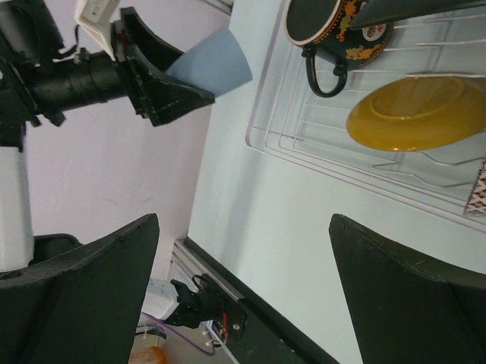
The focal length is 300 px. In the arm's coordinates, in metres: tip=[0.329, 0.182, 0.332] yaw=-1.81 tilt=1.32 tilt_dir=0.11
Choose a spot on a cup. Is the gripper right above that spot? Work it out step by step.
Cup: pixel (213, 61)
Spot straight below the gripper: (465, 240)
Gap right in the image ~ -0.159 m
Gap up in the image ~ 0.221 m
Image right, in the arm's axes = (cos(yaw), sin(yaw)) = (cos(-1.81), sin(-1.81)) = (-0.237, -0.972)
Image up, in the arm's axes = (-sin(yaw), cos(yaw)) = (0.972, -0.237)
Move = gap right * image right + gap up * image up = -0.159 * (-0.237, -0.972) + 0.221 * (0.972, -0.237) = (0.252, 0.102) m
New position = tip + move = (0.329, 0.182) + (0.252, 0.102) = (0.581, 0.284) m
Length of the move = sqrt(0.252**2 + 0.102**2) = 0.272 m
Lined up (within 0.02 m)? 0.272 >= 0.02, so no
